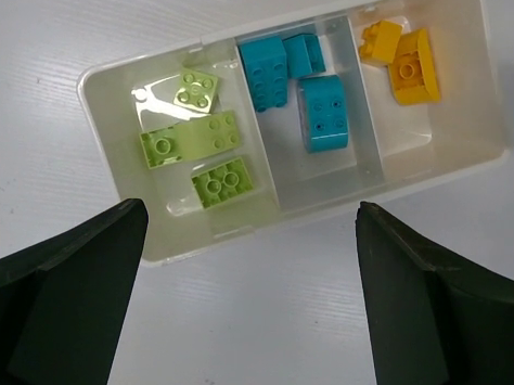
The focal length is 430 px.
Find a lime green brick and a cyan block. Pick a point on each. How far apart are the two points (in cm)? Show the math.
Lime green brick: at (226, 181), depth ≈ 37.0 cm
Cyan block: at (322, 97), depth ≈ 34.1 cm
Gap in the image plane ≈ 10.5 cm
Depth gap = 37.0 − 34.1 = 2.9 cm
Total distance = √(gap in the image plane² + depth gap²) = √(10.5² + 2.9²) = 10.9 cm
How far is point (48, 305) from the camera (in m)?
0.083
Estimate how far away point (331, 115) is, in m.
0.343
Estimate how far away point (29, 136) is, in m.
0.365
